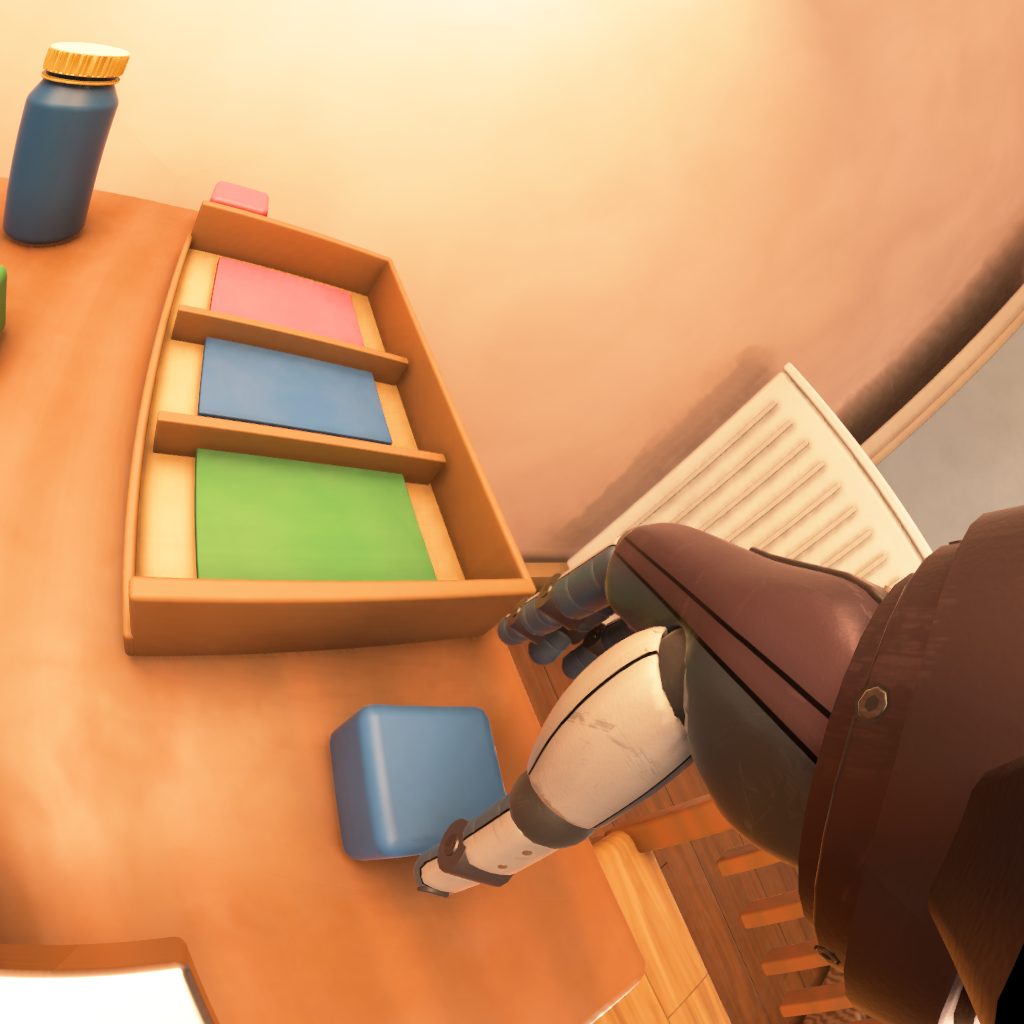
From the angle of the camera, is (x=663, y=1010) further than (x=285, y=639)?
Yes

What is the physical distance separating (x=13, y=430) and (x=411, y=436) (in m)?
0.221

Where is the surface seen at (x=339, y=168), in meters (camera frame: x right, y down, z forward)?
(-0.187, -0.373, 0.425)

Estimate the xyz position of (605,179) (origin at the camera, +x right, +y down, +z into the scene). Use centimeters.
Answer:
(12.4, -44.2, 54.8)

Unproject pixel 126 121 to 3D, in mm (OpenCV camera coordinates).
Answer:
(-376, -381, 267)

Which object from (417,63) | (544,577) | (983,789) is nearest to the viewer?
(983,789)

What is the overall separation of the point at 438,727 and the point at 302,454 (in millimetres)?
137

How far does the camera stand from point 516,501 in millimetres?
1167

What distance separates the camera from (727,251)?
72.2 cm

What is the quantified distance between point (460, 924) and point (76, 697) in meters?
0.156

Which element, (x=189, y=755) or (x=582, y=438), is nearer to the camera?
(x=189, y=755)

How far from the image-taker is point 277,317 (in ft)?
0.890

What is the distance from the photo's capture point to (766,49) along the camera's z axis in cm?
39.8

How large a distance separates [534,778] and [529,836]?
0.043ft

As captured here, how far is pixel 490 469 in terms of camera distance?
1.018 metres

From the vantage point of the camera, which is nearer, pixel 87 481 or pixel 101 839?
pixel 101 839

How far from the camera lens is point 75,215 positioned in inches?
7.57

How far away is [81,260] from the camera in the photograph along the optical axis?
0.204 m

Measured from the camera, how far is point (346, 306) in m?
0.329

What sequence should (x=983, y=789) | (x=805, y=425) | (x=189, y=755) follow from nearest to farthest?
1. (x=983, y=789)
2. (x=189, y=755)
3. (x=805, y=425)

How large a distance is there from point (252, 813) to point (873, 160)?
1.189 metres

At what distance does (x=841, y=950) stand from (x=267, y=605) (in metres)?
0.154

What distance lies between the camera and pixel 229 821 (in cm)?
11.9
